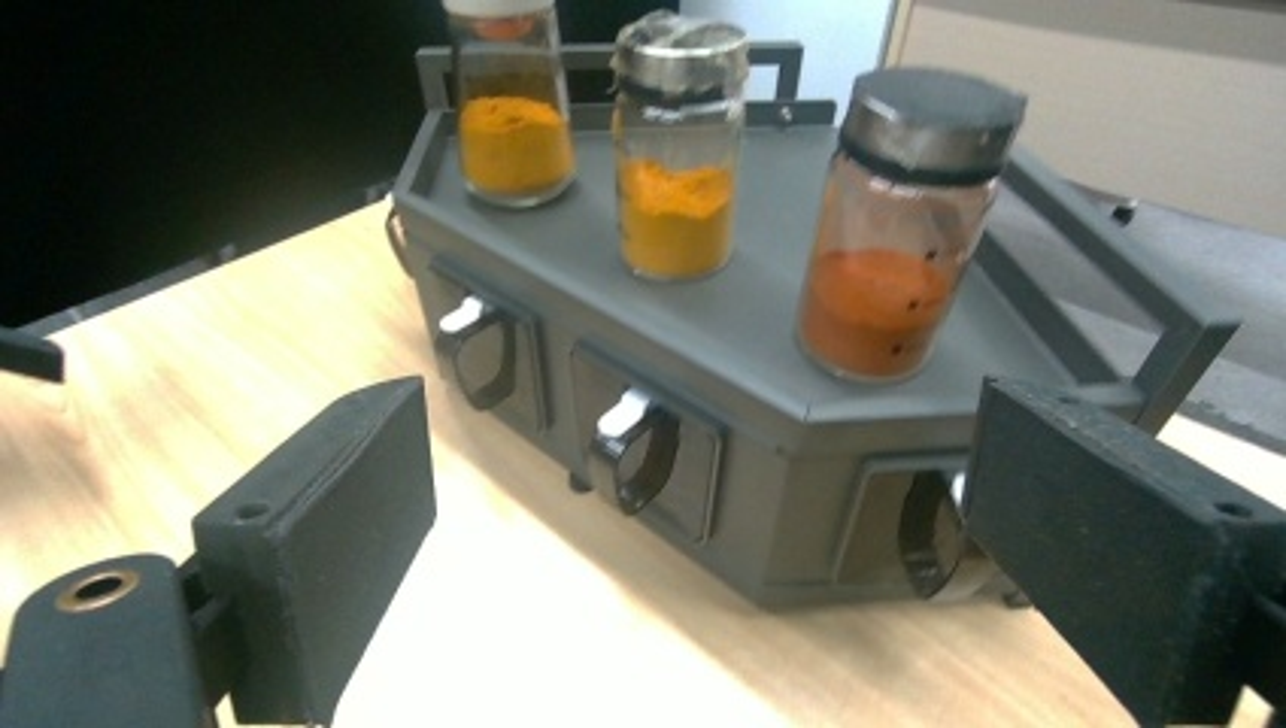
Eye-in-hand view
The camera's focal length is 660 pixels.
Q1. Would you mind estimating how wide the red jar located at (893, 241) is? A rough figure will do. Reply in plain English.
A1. 6 centimetres

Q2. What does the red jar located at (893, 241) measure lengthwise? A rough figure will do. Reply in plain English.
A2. 12 centimetres.

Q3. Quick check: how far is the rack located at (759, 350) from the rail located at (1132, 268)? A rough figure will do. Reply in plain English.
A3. About 13 centimetres apart.

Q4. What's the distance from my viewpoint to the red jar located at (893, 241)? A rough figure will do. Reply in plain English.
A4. 23 centimetres.

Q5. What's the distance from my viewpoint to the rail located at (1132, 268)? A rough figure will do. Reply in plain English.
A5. 20 centimetres or so.

